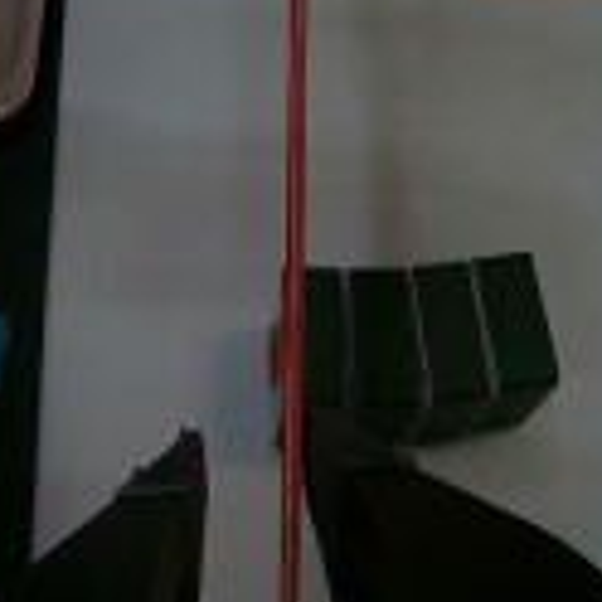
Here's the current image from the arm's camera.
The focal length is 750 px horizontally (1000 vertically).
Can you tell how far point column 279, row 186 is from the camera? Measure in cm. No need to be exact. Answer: 31
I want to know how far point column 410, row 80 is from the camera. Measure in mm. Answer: 339
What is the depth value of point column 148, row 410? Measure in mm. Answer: 271
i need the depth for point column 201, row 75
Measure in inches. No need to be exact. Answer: 13
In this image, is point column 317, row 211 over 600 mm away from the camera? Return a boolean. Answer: false
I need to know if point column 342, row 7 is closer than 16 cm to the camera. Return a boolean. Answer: false
